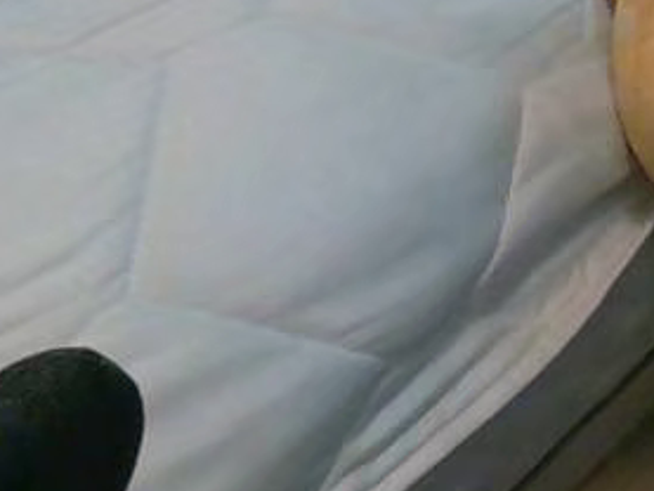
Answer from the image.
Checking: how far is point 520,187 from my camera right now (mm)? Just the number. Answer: 326
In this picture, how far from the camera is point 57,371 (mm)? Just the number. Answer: 91
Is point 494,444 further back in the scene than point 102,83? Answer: Yes.
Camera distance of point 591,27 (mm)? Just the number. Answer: 331
